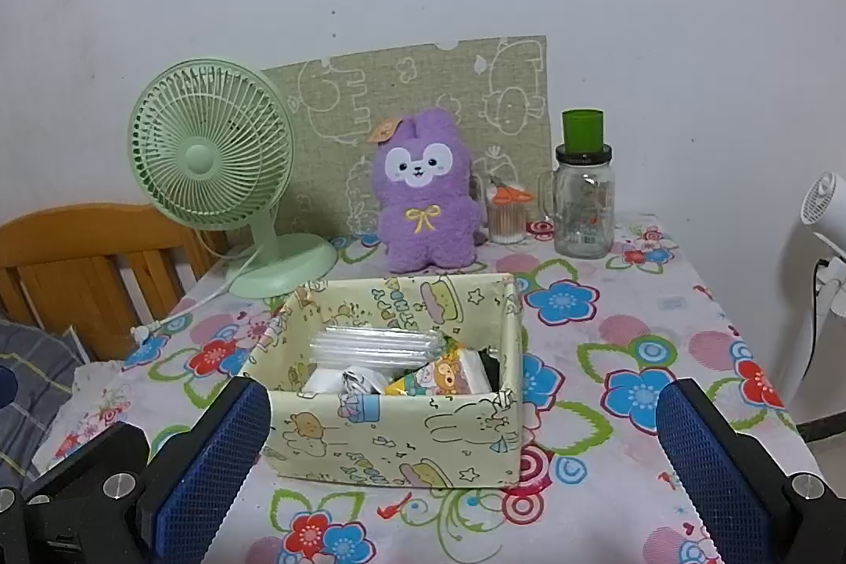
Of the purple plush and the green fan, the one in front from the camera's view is the green fan.
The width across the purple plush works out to 12.3cm.
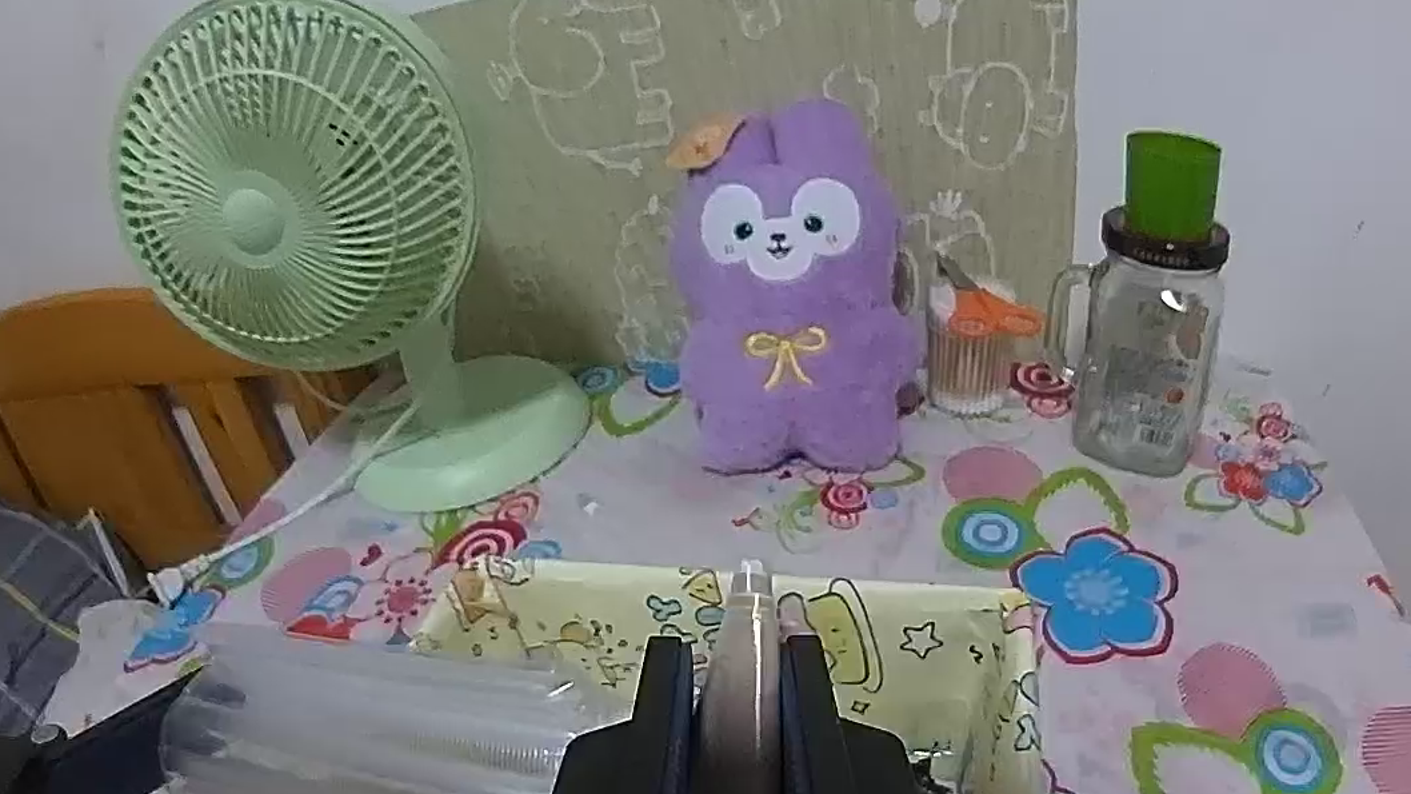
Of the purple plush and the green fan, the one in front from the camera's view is the green fan.
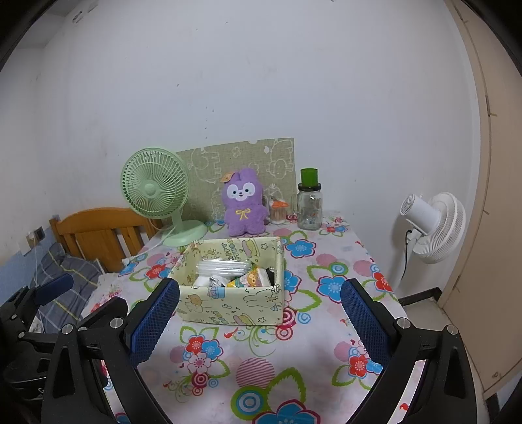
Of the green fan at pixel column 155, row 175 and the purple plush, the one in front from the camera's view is the green fan.
